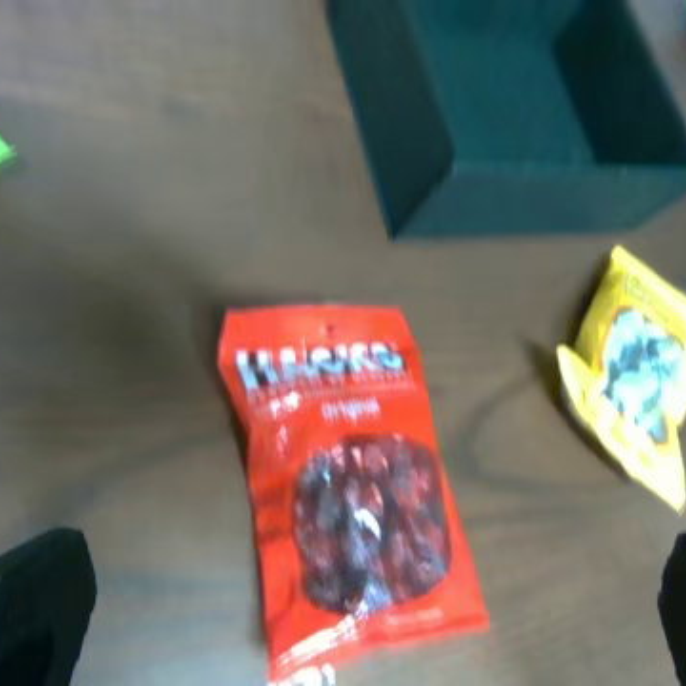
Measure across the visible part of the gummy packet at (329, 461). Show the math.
Real span ≈ 15.6 cm
Edges: (289, 308), (378, 645)
Apparent span = sqrt((378 - 289)^2 + (645 - 308)^2) = 349 px
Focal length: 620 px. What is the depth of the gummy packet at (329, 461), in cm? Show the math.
Depth = focal length * real span / apparent span = 620 * 15.6 / 349 = 27.7 cm
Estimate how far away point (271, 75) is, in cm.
38.4
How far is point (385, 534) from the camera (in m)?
0.276
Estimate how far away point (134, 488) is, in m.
0.271
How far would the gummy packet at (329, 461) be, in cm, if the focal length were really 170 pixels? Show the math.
Depth = focal length * real span / apparent span = 170 * 15.6 / 349 = 7.6 cm
